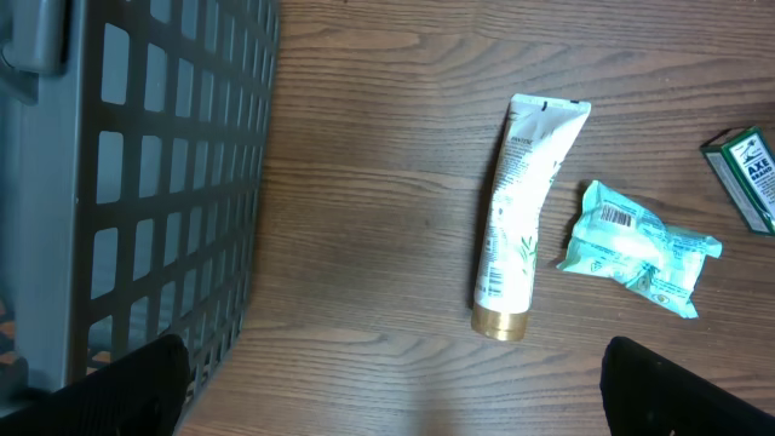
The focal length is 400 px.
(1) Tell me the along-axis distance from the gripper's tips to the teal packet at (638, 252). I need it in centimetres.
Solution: 20.6 centimetres
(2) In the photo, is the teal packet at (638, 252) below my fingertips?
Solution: Nope
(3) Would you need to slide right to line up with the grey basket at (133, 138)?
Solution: Nope
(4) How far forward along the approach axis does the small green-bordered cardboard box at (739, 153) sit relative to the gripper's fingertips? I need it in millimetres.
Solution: 241 millimetres
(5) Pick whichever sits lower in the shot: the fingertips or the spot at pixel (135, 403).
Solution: The spot at pixel (135, 403)
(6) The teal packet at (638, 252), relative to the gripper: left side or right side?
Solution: Right
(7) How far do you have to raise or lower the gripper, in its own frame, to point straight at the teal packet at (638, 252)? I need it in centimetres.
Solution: 9.4 centimetres down
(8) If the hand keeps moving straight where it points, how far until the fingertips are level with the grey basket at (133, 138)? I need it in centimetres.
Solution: 7.7 centimetres
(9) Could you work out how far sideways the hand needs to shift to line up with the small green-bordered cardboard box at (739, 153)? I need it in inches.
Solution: 11.3 inches right
